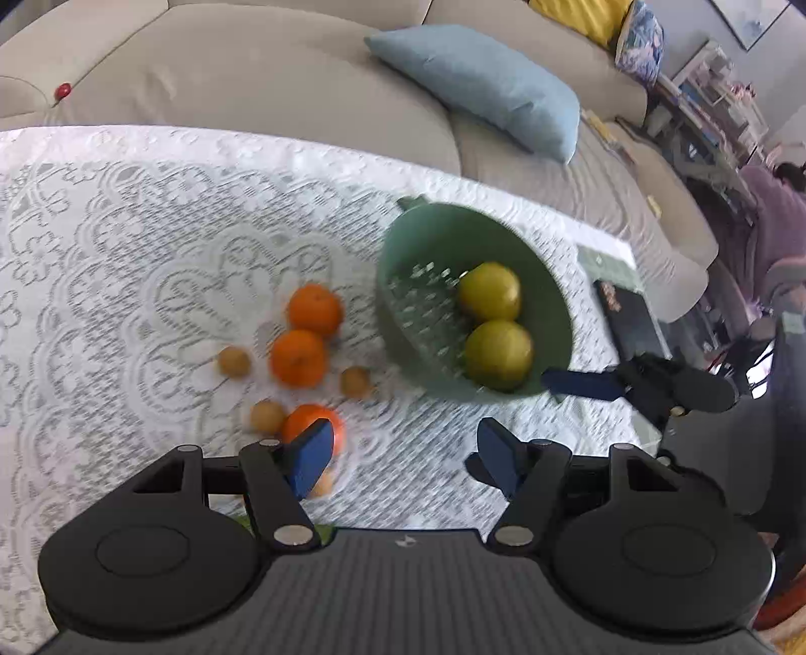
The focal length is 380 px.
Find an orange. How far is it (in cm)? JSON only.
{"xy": [315, 308], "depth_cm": 29.1}
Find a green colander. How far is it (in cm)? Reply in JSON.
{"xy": [434, 242], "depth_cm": 37.2}
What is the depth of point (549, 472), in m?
0.083
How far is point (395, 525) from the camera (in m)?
0.273
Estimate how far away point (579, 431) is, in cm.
39.2
